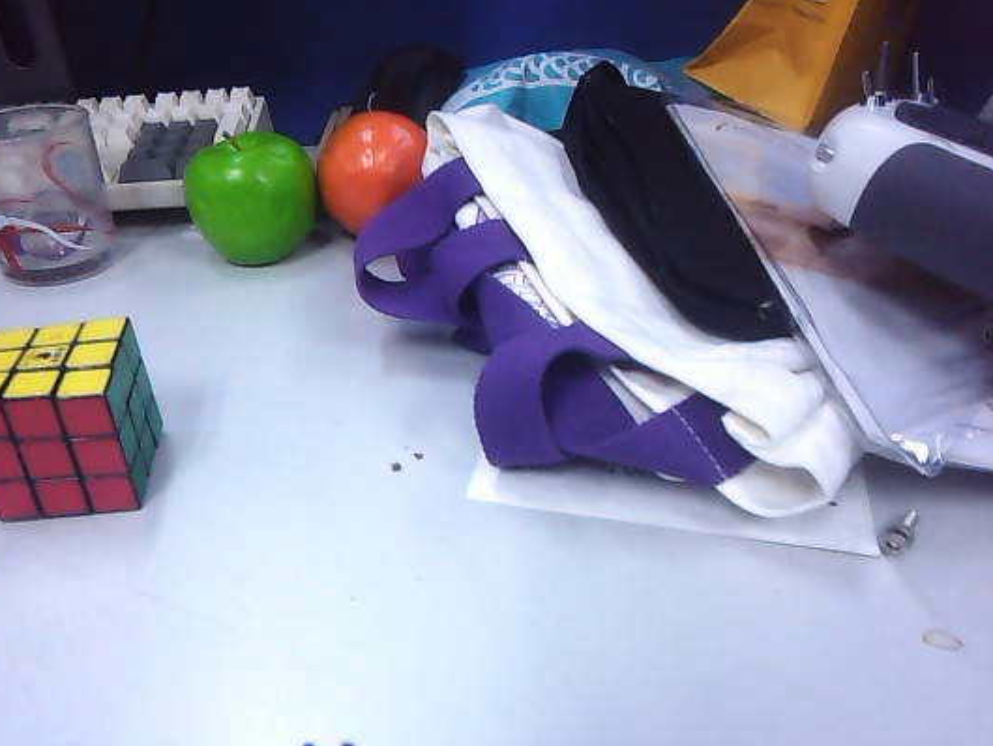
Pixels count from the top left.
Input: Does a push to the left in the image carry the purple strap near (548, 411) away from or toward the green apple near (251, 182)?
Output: Toward.
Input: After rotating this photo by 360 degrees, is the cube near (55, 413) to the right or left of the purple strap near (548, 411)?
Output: Left.
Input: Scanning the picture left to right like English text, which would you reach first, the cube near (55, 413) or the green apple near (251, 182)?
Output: The cube.
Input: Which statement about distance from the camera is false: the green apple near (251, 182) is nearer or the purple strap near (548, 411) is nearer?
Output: The green apple is nearer.
